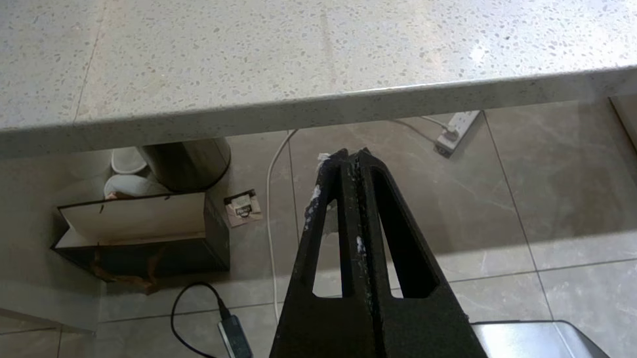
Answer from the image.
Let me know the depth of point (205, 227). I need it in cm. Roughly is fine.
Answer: It's about 90 cm away.
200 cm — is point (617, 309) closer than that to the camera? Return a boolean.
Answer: True
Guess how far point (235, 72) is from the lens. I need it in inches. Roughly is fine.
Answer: It's 12 in away.
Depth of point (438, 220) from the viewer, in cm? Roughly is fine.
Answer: It's about 116 cm away.
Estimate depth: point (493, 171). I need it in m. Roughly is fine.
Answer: I'd say 1.22 m.
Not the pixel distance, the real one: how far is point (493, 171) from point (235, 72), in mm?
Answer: Straight line: 1067 mm.
